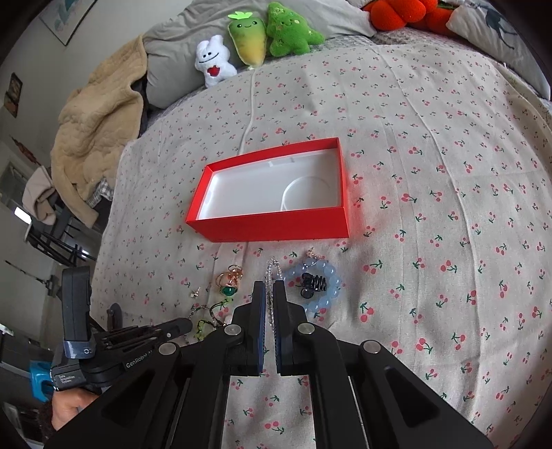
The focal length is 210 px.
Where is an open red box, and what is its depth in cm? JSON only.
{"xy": [268, 225], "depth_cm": 21.0}
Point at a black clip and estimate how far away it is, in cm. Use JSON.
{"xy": [312, 283], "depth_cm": 19.6}
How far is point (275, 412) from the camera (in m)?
0.142
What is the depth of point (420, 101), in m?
0.234
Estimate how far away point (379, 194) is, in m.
0.209
